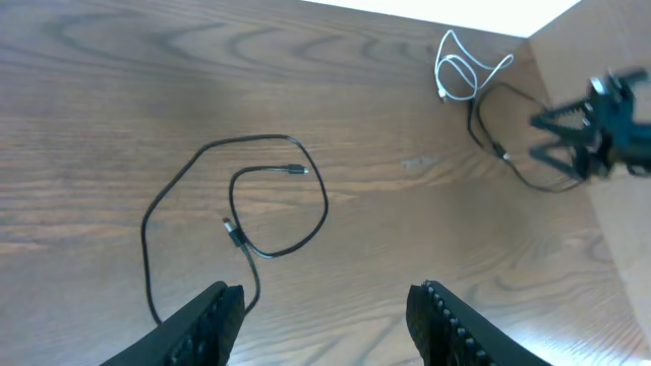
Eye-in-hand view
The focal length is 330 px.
Q1. At what distance from the camera does the spot at <278, 196> appear in centimeters?
A1. 44.8 cm

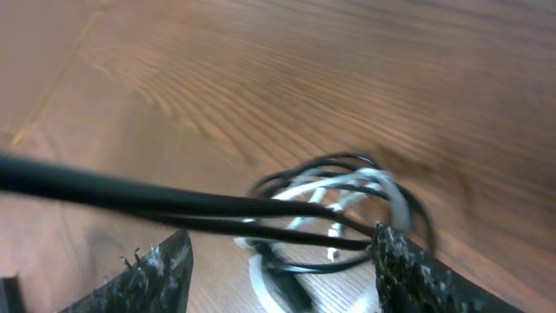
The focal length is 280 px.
Q2. At what distance from the camera does the spot at <65, 274> appear in centimeters?
A2. 42.4 cm

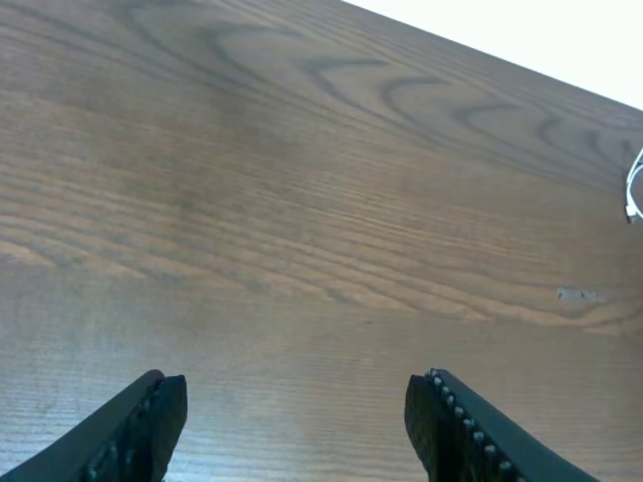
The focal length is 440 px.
Q3. At what distance from the camera does the spot at <497, 342> appear in centimeters?
A3. 50.2 cm

